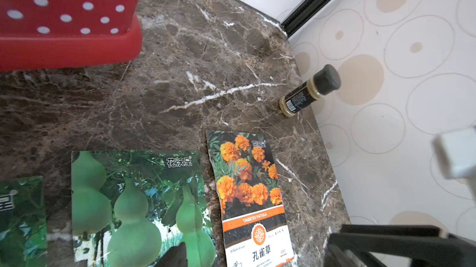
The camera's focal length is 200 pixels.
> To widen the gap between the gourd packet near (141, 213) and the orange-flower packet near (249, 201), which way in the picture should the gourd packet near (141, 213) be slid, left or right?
Left
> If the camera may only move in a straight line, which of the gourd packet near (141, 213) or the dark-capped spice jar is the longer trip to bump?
The dark-capped spice jar
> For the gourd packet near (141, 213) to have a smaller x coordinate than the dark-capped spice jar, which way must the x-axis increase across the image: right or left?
Right
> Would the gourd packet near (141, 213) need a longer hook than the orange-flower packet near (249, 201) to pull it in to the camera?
No
